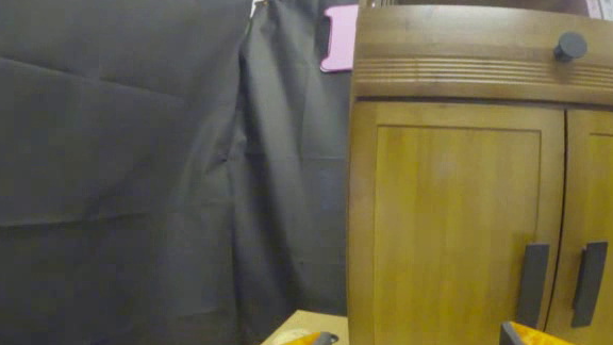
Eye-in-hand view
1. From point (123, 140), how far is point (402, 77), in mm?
It's about 921 mm.
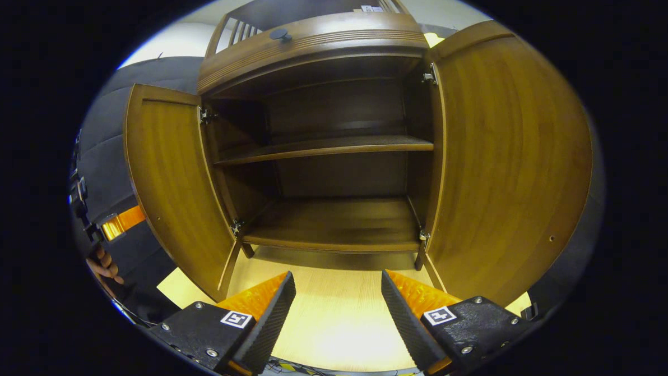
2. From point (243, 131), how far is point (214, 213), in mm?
It's about 323 mm.
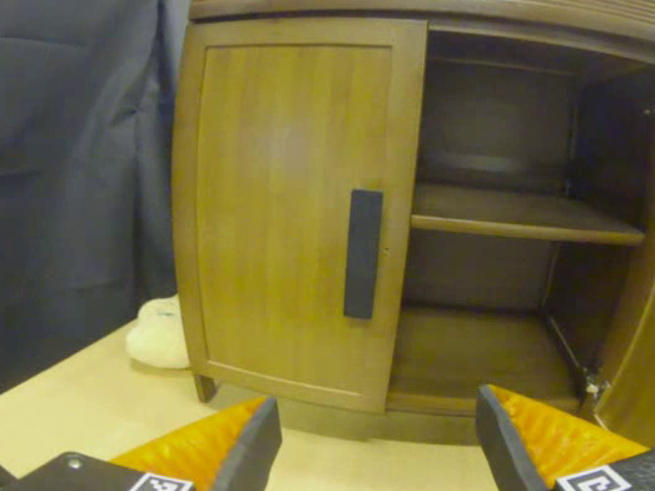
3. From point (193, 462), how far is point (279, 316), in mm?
It's about 388 mm.
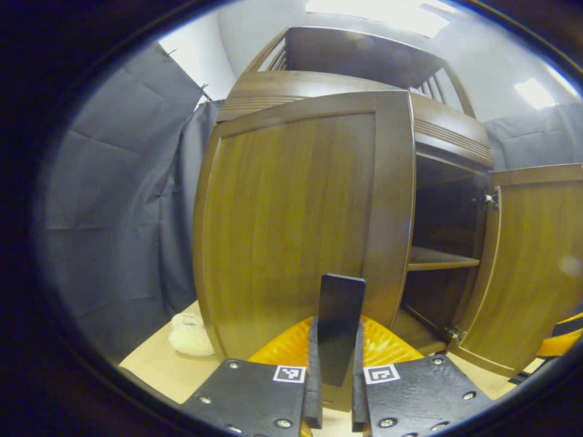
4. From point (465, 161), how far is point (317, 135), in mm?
It's about 348 mm.
